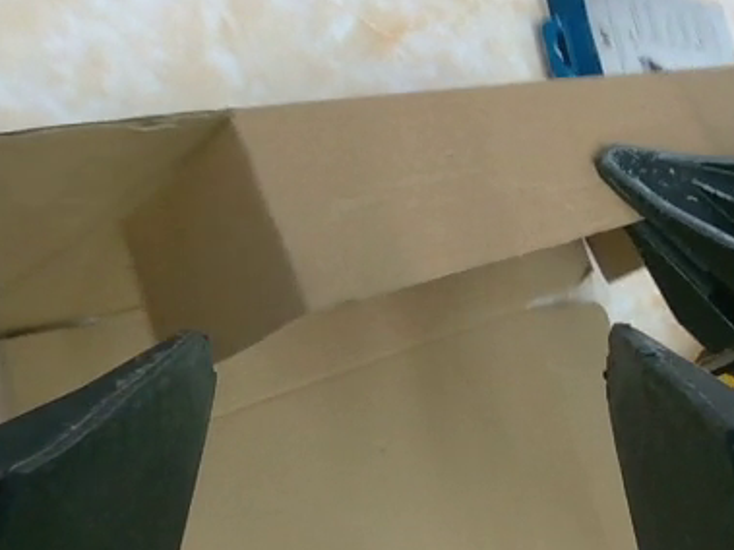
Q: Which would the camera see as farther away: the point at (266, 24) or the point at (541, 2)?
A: point at (541, 2)
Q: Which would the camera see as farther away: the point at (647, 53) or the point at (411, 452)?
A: point at (647, 53)
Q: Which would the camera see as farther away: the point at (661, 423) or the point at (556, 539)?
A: point at (556, 539)
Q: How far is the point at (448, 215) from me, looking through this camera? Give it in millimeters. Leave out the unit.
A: 222
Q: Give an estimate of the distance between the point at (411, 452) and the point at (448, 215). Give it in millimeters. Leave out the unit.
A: 221
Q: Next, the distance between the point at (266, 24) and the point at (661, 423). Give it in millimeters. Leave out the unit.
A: 371
